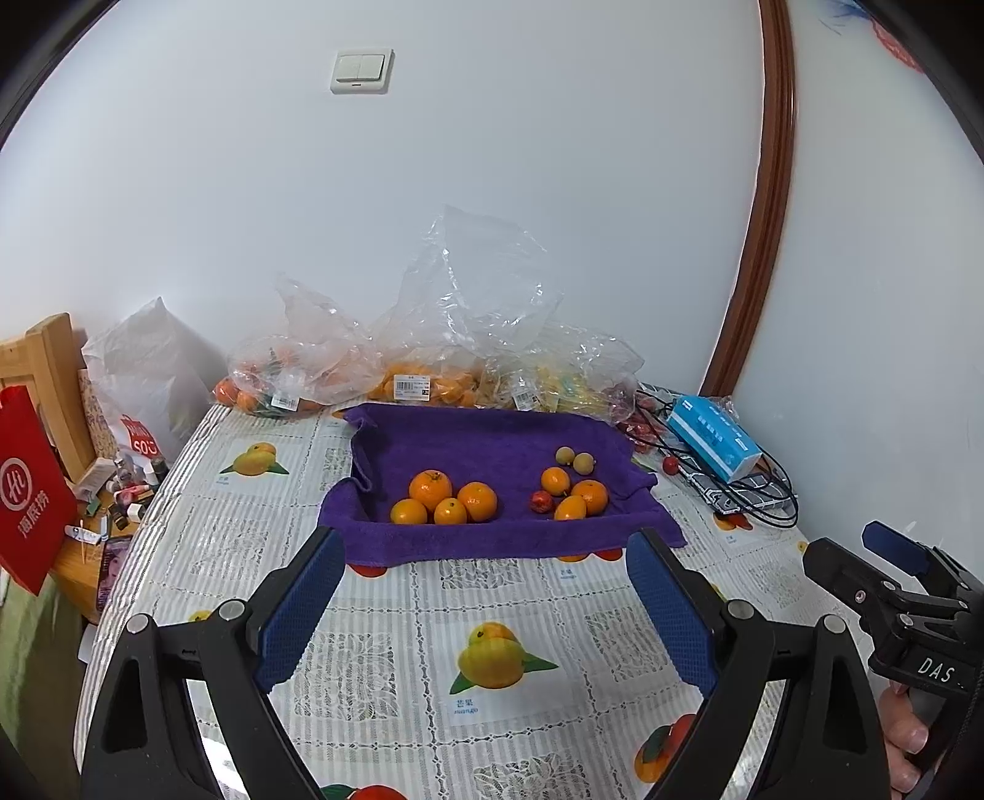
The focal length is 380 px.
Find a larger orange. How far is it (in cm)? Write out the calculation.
Location: (432, 484)
Edges: (417, 499), (446, 476)
Size in the image = √((446 − 417)² + (499 − 476)²) = 37 px
Physical size ≈ 3.8 cm
Distance = focal length × physical size ÷ size in the image = 380 × 3.8 ÷ 37 = 39.0 cm
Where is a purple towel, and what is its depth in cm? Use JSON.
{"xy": [503, 451], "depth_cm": 49.5}
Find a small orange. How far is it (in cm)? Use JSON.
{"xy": [480, 501], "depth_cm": 36.9}
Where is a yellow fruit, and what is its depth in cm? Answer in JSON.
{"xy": [254, 462], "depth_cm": 38.8}
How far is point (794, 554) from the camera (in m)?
0.386
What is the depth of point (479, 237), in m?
0.424
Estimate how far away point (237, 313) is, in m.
0.532
